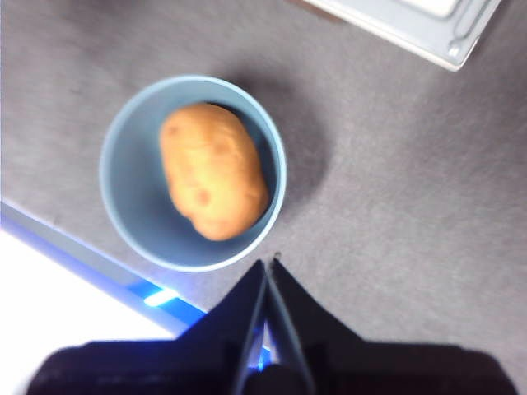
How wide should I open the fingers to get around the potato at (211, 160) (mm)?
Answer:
61 mm
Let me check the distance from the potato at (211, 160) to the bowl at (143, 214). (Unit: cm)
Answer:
7.0 cm
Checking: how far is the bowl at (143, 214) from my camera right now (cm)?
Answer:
26.2 cm
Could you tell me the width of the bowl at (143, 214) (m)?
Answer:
0.123 m
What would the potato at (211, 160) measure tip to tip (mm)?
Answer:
91 mm
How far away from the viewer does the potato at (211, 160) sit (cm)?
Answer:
23.1 cm
